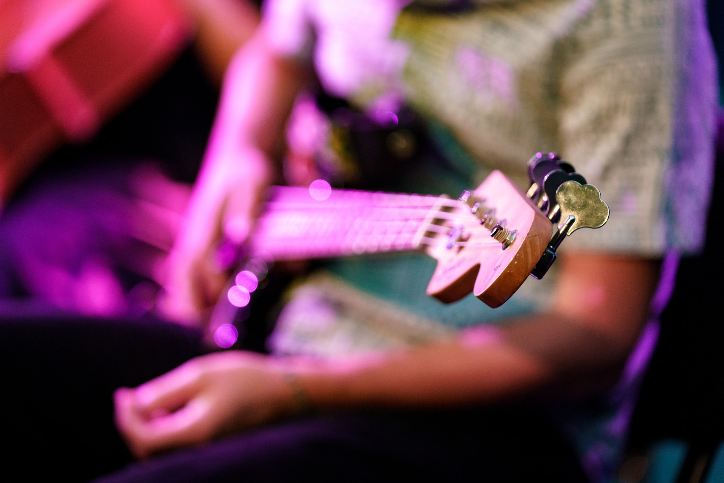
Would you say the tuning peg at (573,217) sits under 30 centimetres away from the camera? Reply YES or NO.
NO
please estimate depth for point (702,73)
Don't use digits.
Sixty-eight centimetres
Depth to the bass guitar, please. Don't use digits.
Sixty-five centimetres
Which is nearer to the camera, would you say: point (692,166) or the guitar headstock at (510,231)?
The guitar headstock at (510,231)
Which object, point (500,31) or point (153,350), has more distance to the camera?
Point (153,350)
